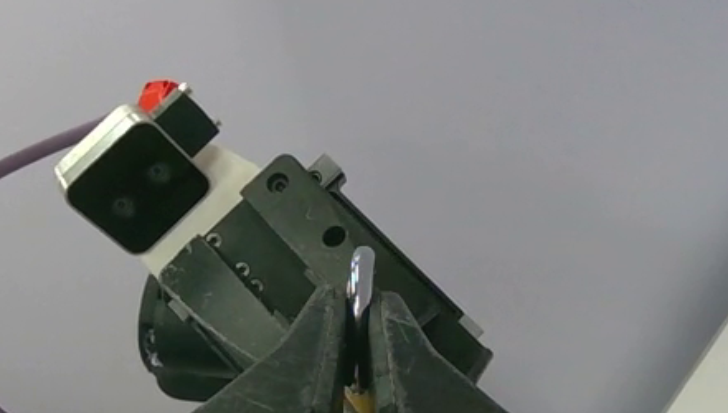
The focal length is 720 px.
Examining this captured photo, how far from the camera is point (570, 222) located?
78.8 centimetres

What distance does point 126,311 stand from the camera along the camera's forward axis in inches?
28.03

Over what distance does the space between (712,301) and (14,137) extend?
0.776m

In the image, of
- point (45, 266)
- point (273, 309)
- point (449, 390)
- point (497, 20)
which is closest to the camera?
point (449, 390)

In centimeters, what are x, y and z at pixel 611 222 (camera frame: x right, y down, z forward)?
(27.7, 1.8, 79.6)

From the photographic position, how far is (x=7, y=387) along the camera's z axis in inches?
27.70

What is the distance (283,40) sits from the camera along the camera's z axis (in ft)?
2.329

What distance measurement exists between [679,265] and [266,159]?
484 mm

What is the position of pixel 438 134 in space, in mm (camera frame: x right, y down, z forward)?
(78, -75, 750)

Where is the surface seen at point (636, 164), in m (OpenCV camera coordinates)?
(0.302, -0.047, 0.791)

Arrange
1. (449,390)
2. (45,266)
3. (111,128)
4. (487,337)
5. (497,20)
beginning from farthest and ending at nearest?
(487,337) > (497,20) > (45,266) > (111,128) > (449,390)

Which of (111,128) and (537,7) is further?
(537,7)

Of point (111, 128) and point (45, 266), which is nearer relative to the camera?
point (111, 128)

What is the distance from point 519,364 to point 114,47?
21.29 inches

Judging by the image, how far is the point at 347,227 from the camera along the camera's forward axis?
236 millimetres

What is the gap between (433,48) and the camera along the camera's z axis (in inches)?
28.95

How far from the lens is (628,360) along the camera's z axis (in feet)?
2.708

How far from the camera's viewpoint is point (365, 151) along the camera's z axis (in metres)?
0.739

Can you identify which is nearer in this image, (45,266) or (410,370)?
(410,370)

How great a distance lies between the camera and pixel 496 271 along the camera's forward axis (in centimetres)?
78.2

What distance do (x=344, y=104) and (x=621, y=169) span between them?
31.7 centimetres

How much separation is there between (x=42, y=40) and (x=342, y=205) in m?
0.527

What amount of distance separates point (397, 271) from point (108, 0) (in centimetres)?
54.3
